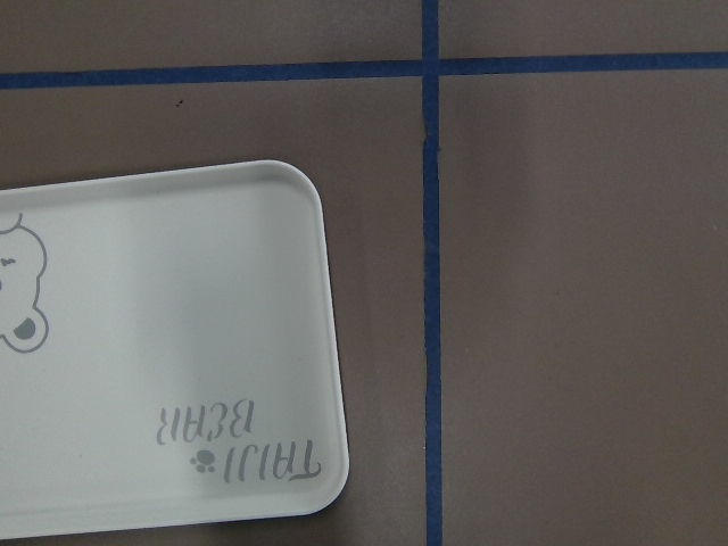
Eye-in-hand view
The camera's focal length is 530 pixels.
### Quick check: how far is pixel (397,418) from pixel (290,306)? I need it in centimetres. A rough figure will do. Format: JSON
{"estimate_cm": 10}

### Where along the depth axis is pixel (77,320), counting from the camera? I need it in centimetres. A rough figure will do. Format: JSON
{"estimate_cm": 34}

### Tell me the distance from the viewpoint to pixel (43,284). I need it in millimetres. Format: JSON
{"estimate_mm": 339}

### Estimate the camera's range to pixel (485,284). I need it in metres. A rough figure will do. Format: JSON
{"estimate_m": 0.33}

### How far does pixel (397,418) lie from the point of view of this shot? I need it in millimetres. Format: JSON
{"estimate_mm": 335}

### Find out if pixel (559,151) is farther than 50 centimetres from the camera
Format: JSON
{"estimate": false}

